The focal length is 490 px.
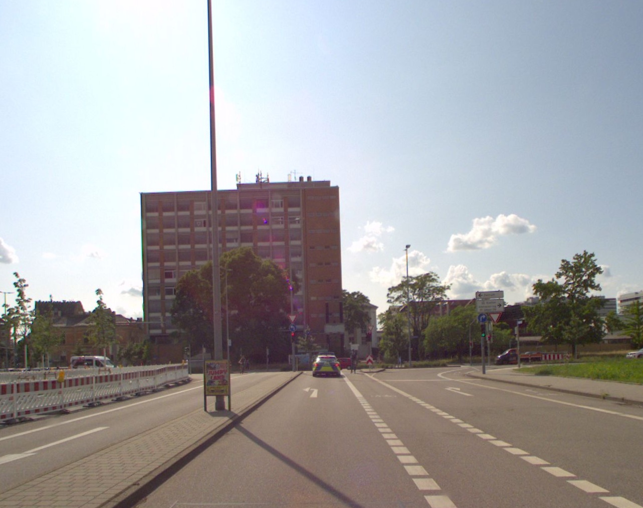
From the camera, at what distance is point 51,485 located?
4907mm

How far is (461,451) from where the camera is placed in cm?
729

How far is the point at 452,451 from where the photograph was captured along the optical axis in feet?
23.9

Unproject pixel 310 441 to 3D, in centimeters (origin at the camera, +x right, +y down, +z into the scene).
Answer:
(-19, 329, 824)

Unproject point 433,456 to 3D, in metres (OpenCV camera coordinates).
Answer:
(1.68, 2.96, 6.84)

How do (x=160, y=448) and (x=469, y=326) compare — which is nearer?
(x=160, y=448)

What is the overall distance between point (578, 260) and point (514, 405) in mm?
67901

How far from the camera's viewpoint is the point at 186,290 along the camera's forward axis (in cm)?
7719

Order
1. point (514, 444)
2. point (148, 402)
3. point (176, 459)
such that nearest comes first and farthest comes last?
point (176, 459)
point (514, 444)
point (148, 402)

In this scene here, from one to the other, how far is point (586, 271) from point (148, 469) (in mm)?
76168

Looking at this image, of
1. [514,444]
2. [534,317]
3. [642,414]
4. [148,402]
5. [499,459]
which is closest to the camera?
[499,459]

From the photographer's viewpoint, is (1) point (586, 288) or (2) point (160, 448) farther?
(1) point (586, 288)

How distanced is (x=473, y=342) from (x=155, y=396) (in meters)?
49.8

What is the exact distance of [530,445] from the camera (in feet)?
25.4

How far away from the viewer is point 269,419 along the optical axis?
10.9 meters

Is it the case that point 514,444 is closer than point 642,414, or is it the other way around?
point 514,444

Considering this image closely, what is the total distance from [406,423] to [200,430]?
14.8ft

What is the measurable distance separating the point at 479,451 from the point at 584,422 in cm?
457

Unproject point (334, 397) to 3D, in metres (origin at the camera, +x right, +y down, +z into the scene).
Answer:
(0.46, 4.94, 16.39)

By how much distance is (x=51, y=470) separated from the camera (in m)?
5.78

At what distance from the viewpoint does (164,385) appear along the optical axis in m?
24.1

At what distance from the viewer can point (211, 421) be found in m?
9.91

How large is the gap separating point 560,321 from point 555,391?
56938 mm
